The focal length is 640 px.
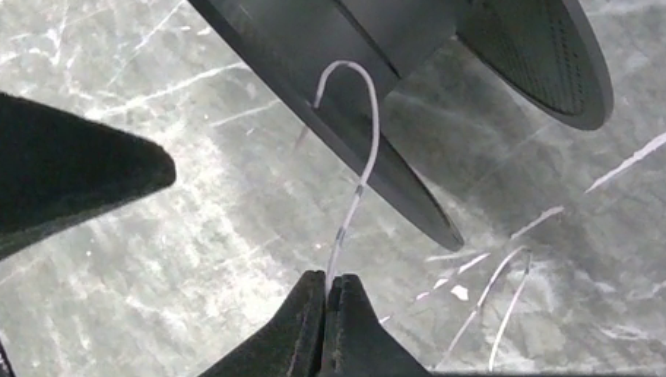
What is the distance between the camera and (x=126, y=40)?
0.389 m

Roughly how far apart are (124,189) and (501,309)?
0.673 ft

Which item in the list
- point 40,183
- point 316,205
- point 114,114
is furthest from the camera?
point 114,114

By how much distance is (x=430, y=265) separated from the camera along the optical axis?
12.25 inches

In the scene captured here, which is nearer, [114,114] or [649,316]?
[649,316]

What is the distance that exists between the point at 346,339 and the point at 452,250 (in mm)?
213

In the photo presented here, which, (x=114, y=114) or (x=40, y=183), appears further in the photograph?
(x=114, y=114)

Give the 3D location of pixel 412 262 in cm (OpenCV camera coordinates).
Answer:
(4.0, 3.7, 31.4)

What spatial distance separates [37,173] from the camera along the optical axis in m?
0.134

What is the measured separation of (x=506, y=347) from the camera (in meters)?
0.294

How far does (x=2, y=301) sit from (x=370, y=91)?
302 millimetres

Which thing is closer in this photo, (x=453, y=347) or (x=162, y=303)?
(x=453, y=347)

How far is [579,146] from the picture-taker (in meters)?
0.295

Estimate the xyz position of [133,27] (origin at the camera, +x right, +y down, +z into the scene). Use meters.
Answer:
(-0.120, -0.097, 0.388)

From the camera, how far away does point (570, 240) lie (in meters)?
0.291

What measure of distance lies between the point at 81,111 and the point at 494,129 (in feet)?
0.813

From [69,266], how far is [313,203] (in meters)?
0.158

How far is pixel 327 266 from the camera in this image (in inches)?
12.87

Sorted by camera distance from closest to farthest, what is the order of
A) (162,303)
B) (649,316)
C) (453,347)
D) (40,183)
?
(40,183) → (649,316) → (453,347) → (162,303)

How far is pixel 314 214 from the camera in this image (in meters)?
0.334

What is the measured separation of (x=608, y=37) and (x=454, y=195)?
0.342 feet

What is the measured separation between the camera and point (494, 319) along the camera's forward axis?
11.71 inches

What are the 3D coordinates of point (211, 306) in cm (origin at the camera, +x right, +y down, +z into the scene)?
(-6.6, 6.4, 34.7)
